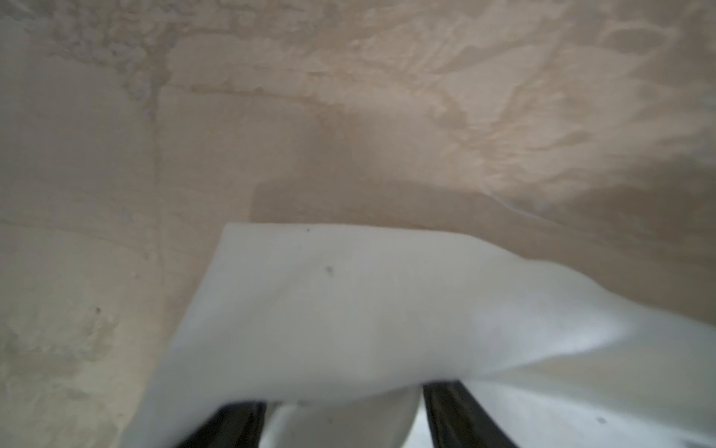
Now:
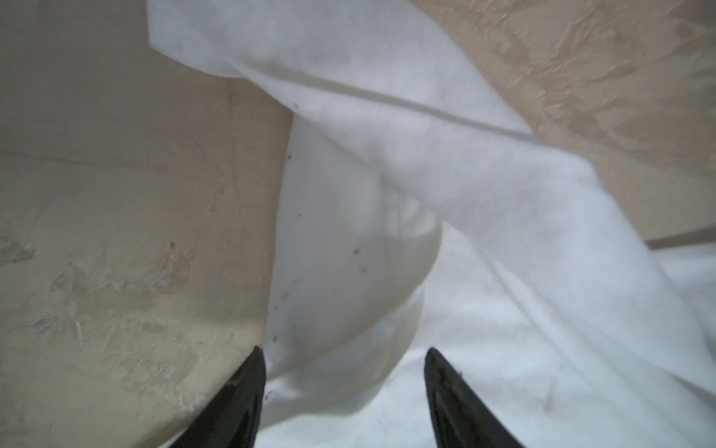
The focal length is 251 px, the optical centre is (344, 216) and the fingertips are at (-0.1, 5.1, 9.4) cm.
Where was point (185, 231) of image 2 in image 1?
[111, 297]
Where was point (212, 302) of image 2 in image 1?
[133, 373]
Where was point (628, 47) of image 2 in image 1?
[579, 111]
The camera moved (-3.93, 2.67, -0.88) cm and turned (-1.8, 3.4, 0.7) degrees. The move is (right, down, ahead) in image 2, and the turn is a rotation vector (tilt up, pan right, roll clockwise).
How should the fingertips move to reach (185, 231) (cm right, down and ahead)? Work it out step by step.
Match in image 1: (111, 297)
Lens distortion: small
Without the rotation = (111, 297) rotated by (1.8, -3.4, -0.7) degrees = (85, 296)
Shift in x = 85 - 185 = -100 px
Pixels from centre = 85 - 344 = -259 px
Depth = (focal length * move right - pixels from centre * move ahead) / shift = (251 * (-3.93) - (-259) * (-0.88)) / (-100) = (-986.43 - 227.92) / (-100) = -1214.35 / (-100) = 12.1 cm
Right of the camera = (x - centre x) * depth / focal length = (185 - 344) * 12.1 / 251 = -7.7 cm
Down from the camera = (y - centre y) * depth / focal length = (231 - 216) * 12.1 / 251 = 0.7 cm
Offset = (right, down, depth) - fingertips = (-7.7, 0.7, 12.1) - (-0.1, 5.1, 9.4) = (-7.6, -4.4, 2.7) cm
Is that point where the fingertips would close? no
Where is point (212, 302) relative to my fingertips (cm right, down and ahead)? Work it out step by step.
Match in image 1: (133, 373)
Lens distortion: small
Without the rotation = (133, 373) rotated by (1.8, -3.4, -0.7) degrees = (113, 373)
Shift in x = 113 - 212 = -99 px
Pixels from centre = 113 - 344 = -231 px
Depth = (focal length * move right - pixels from centre * move ahead) / shift = (251 * (-3.93) - (-231) * (-0.88)) / (-99) = (-986.43 - 203.28) / (-99) = -1189.71 / (-99) = 12.0 cm
Right of the camera ~ -6.3 cm
Down from the camera ~ 3.8 cm
Offset = (right, down, depth) - fingertips = (-6.3, 3.8, 12.0) - (-0.1, 5.1, 9.4) = (-6.2, -1.3, 2.6) cm
Is that point where the fingertips would close? no
